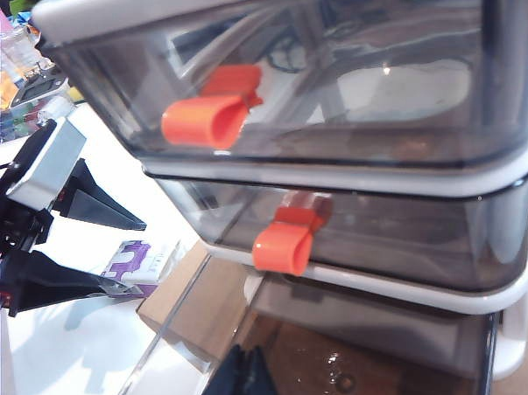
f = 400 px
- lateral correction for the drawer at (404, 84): Right.
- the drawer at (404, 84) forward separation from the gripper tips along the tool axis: 0.8 inches.
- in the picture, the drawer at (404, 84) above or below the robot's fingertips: Above.
